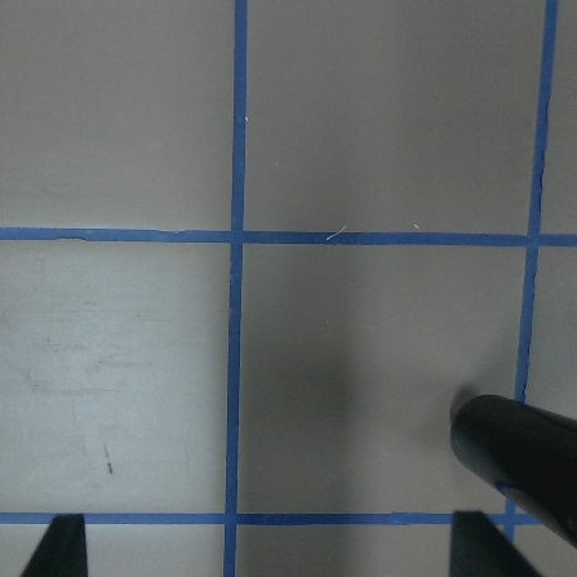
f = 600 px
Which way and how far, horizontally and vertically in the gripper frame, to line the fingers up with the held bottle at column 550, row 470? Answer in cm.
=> It's 18.5 cm to the right and 5.7 cm down.
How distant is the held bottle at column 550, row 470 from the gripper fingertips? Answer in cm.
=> That's about 27.0 cm.
